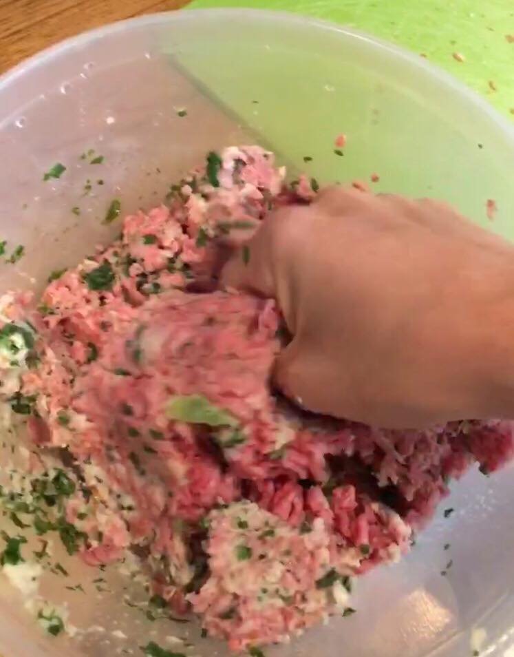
Judging from the image, the green leaf fragment at (197,411) is about 2.7 centimeters long.
Side to side, the width of the green leaf fragment at (197,411) is about 1.1 centimeters.
The depth of the green leaf fragment at (197,411) is 44.1 centimeters.
